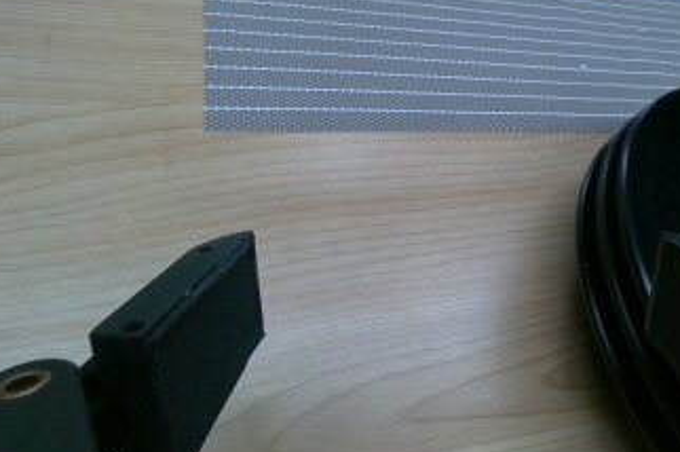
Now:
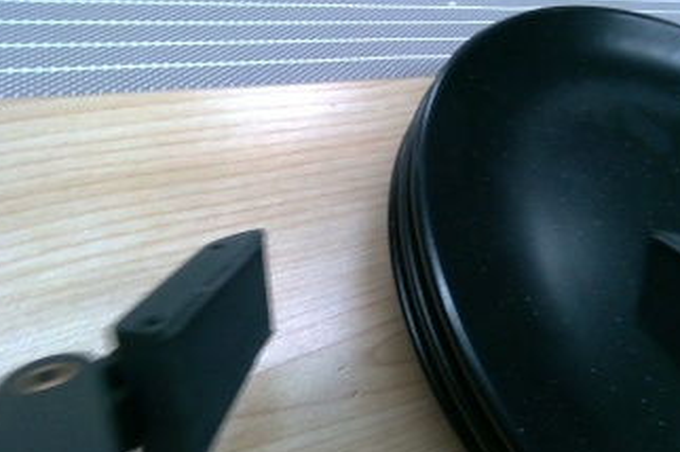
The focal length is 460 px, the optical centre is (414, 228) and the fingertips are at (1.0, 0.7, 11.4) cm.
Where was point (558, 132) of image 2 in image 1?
out of view
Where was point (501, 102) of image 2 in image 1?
[667, 165]
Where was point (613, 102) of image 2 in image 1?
out of view
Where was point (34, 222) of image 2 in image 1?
[279, 237]
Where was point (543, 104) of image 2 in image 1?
out of view
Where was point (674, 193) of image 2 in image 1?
out of view
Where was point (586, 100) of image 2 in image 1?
out of view
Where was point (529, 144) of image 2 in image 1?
out of view
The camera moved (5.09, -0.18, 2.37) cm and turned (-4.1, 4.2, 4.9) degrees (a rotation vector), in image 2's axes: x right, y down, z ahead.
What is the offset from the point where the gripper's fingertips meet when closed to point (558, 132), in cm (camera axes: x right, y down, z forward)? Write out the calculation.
In image 1: out of view, so can't triangulate
Depth by eye ~ 17.8 cm
Right of the camera = (x - centre x) * depth / focal length = (558 - 414) * 17.8 / 460 = 5.6 cm
Down from the camera = (y - centre y) * depth / focal length = (132 - 228) * 17.8 / 460 = -3.7 cm
Offset = (right, down, depth) - fingertips = (5.6, -3.7, 17.8) - (1.0, 0.7, 11.4) = (4.6, -4.4, 6.4) cm
Would the fingertips close on that exact spot? no
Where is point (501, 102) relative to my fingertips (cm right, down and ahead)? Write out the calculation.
In image 1: (667, 165)
Lens distortion: small
Without the rotation = (667, 165) rotated by (4.1, -4.2, -4.9) degrees = (620, 114)
Parallax in x = 620 - 501 = 119 px
Pixels from centre = 620 - 414 = 206 px
Depth = (focal length * move right - pixels from centre * move ahead) / parallax = (460 * 5.09 - 206 * 2.37) / 119 = (2341.4 - 488.22) / 119 = 1853.18 / 119 = 15.6 cm
Right of the camera = (x - centre x) * depth / focal length = (501 - 414) * 15.6 / 460 = 3.0 cm
Down from the camera = (y - centre y) * depth / focal length = (102 - 228) * 15.6 / 460 = -4.3 cm
Offset = (right, down, depth) - fingertips = (3.0, -4.3, 15.6) - (1.0, 0.7, 11.4) = (2.0, -5.0, 4.2) cm
Would the fingertips close on that exact spot? no
